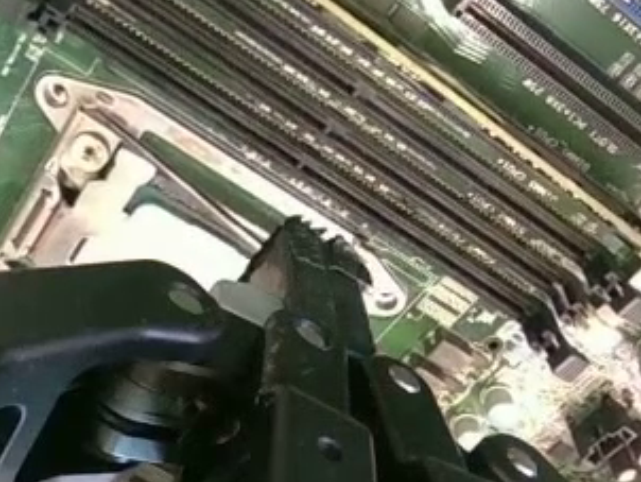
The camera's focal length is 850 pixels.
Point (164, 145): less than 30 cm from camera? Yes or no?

Yes.

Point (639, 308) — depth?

Its depth is about 19.6 cm.

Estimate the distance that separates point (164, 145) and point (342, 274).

Estimated: 6.4 cm.

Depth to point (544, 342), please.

Close to 20.6 cm.

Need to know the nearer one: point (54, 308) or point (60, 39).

Point (54, 308) is nearer the lens.

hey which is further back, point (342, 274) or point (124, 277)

point (342, 274)

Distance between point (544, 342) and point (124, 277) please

Best guess: 12.9 cm.

